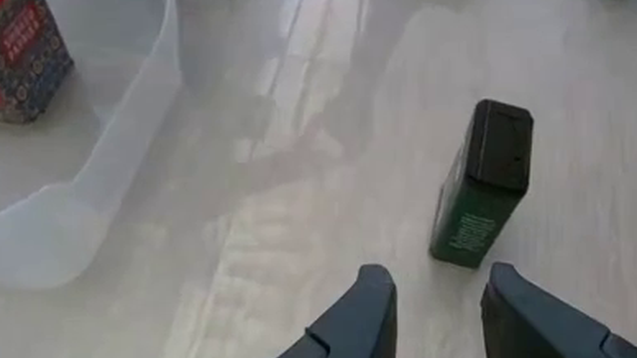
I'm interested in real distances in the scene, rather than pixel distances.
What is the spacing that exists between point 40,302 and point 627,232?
0.36 m

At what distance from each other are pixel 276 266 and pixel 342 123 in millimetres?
119

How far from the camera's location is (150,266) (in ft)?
1.02

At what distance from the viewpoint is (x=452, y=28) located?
0.45 m

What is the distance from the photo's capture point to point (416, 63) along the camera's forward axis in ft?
1.38

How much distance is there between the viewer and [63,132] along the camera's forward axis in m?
0.36

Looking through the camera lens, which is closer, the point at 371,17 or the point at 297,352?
the point at 297,352

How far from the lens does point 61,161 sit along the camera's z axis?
13.73 inches

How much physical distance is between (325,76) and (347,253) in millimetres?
150

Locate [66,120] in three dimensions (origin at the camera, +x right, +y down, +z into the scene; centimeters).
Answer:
(-16.1, -3.7, 36.8)

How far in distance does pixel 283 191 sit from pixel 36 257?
13.6cm

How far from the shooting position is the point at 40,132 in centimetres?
36.1

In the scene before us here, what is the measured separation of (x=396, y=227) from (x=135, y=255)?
15.3cm

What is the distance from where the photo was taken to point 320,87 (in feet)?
1.31

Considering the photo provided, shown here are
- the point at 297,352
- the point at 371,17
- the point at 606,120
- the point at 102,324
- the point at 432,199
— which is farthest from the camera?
the point at 371,17

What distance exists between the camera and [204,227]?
0.33 metres

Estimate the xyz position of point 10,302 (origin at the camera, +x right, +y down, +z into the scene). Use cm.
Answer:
(-15.9, 6.5, 29.5)

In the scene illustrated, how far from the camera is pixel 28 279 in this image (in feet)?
0.97

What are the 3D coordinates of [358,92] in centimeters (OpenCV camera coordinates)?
(3.1, -6.4, 39.8)

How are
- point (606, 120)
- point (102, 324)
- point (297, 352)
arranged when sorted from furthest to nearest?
point (606, 120), point (102, 324), point (297, 352)

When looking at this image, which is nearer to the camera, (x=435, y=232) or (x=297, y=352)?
(x=297, y=352)

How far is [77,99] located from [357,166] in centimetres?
19.2

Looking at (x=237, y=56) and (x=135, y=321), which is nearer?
(x=135, y=321)
